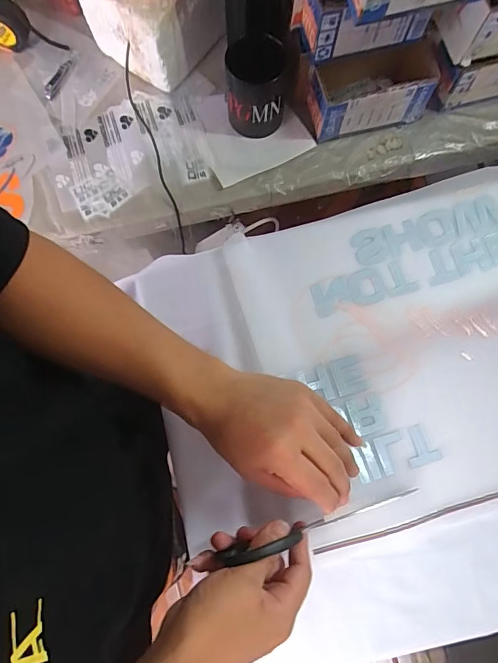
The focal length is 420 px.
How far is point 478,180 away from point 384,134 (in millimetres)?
209

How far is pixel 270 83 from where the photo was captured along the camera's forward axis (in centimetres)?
53.8

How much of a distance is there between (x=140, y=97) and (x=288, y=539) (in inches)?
25.22

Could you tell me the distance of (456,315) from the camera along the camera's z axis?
0.421 m

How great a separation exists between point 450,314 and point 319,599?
0.967 feet

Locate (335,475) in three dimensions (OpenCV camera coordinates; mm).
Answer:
(65, 110, 317)

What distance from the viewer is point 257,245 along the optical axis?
0.441 m

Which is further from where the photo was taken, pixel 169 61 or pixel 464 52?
pixel 169 61

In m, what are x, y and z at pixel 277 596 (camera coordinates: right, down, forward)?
(0.021, 0.196, 0.304)

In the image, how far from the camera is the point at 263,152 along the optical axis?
61.0 cm

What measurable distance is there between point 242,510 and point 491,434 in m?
0.246

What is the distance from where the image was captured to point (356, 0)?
0.458 m

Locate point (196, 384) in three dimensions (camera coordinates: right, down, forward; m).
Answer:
(-0.042, 0.043, 0.330)

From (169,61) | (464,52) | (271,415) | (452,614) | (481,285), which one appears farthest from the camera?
(169,61)

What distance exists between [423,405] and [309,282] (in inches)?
6.44

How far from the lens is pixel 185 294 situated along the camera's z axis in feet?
1.423

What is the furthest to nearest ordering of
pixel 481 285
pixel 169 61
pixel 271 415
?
pixel 169 61 > pixel 481 285 > pixel 271 415

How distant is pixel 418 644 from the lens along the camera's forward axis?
35.2cm

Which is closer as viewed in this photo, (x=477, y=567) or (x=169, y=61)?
(x=477, y=567)

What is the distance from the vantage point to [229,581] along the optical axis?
0.284 meters

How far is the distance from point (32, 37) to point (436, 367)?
757mm

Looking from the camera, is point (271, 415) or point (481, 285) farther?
point (481, 285)

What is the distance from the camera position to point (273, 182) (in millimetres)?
603
